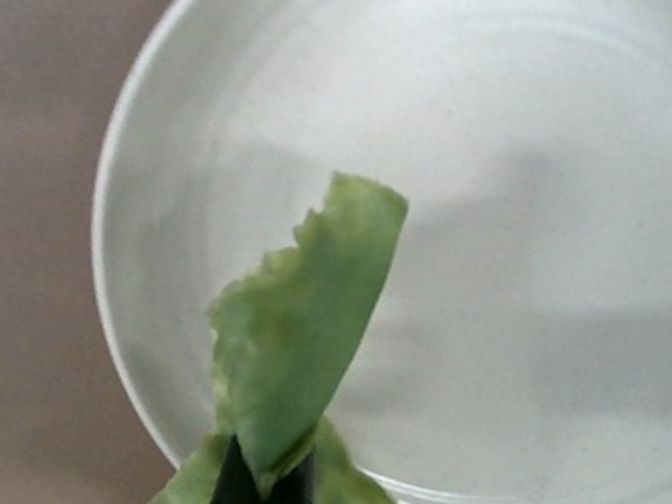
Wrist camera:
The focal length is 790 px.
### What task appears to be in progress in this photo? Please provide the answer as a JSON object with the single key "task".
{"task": "holding a leafy piece of food with a gripper over a dish"}

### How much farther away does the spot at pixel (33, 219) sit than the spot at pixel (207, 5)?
Just about 4.8 cm.

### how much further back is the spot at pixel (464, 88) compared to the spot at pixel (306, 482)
The spot at pixel (464, 88) sits 3.6 cm further back.

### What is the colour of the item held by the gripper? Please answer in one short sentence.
The item held by the gripper is green.

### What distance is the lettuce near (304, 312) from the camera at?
Roughly 14.7 cm.

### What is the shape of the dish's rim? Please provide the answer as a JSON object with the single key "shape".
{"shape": "round"}

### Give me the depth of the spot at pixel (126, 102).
The spot at pixel (126, 102) sits about 16.8 cm away.

